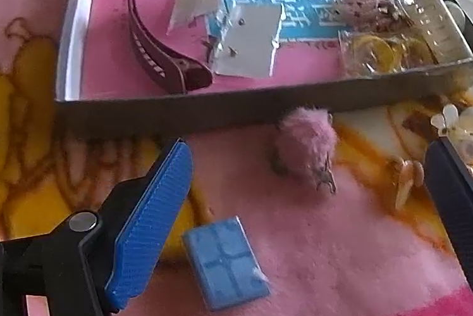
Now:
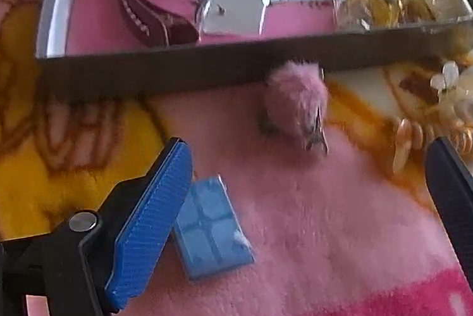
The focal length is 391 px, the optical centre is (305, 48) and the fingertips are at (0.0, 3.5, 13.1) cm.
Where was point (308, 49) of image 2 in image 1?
[318, 94]
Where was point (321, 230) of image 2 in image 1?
[330, 263]
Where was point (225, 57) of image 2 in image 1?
[238, 101]
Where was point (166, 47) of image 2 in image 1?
[183, 93]
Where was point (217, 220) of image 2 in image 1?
[236, 258]
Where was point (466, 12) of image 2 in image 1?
[466, 54]
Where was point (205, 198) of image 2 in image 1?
[224, 237]
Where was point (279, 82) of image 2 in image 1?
[291, 127]
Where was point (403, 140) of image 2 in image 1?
[405, 180]
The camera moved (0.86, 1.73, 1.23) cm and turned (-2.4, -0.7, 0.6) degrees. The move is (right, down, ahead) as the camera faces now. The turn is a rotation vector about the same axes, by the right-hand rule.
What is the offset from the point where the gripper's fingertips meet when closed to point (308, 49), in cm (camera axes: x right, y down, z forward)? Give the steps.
Same point in image 1: (318, 94)
Lens distortion: small
Without the rotation = (318, 94) rotated by (2.4, 0.7, -0.6) degrees = (323, 77)
Parallax in y = 77 - 49 = 28 px
Pixels from centre = 77 - 48 = 29 px
Depth = (focal length * move down - pixels from centre * move ahead) / parallax = (391 * 1.73 - 29 * 1.23) / 28 = (676.43 - 35.67) / 28 = 640.76 / 28 = 22.9 cm
Right of the camera = (x - centre x) * depth / focal length = (308 - 305) * 22.9 / 391 = 0.2 cm
Down from the camera = (y - centre y) * depth / focal length = (49 - 48) * 22.9 / 391 = 0.1 cm
From the fingertips = (right, down, depth) - fingertips = (0.2, 0.1, 22.9) - (0.0, 3.5, 13.1) = (0.2, -3.4, 9.8) cm
If I closed now, would that point be between the fingertips? no
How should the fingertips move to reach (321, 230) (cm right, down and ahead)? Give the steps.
Same point in image 1: (330, 263)
Lens distortion: too large to triangulate
Depth: about 18.3 cm
Right of the camera: about 0.8 cm
Down from the camera: about 9.2 cm
From the fingertips = (right, down, depth) - fingertips = (0.8, 9.2, 18.3) - (0.0, 3.5, 13.1) = (0.8, 5.7, 5.2) cm
If I closed now, would that point be between the fingertips? no
